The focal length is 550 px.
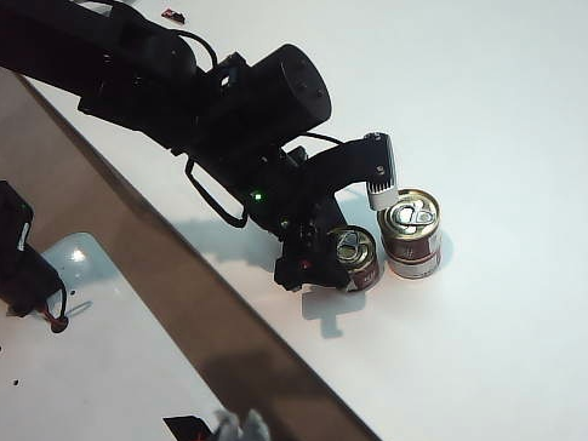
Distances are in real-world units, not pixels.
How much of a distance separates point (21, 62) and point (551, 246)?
18.00 inches

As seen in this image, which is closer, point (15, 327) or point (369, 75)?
point (15, 327)

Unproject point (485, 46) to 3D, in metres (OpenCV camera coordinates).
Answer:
(0.233, -0.212, 0.670)

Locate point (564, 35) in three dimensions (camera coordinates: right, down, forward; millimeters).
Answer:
(319, -218, 650)

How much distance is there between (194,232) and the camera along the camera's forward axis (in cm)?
62.2

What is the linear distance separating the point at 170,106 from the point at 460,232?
310mm

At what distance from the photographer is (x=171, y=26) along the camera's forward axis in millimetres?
858

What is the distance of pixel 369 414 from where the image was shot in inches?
18.41

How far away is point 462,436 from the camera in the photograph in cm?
44.1

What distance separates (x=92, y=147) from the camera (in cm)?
75.5

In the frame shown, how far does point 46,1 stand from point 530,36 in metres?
0.549

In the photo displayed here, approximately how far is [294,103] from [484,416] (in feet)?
0.952

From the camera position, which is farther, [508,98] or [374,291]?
[508,98]

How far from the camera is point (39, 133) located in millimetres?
2175

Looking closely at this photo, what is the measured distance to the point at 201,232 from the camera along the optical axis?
61.9cm

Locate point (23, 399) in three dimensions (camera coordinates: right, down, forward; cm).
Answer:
(-26.9, 17.8, 55.5)

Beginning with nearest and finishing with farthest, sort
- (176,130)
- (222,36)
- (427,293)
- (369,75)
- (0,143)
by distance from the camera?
1. (176,130)
2. (427,293)
3. (369,75)
4. (222,36)
5. (0,143)

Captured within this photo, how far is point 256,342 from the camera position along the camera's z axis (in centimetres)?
54.8

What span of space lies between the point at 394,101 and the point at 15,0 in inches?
17.21

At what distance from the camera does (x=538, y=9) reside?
2.245 feet

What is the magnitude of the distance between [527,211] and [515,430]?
0.207 m

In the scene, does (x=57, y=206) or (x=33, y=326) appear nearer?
(x=33, y=326)

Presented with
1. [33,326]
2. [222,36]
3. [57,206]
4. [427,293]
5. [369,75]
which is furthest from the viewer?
[57,206]
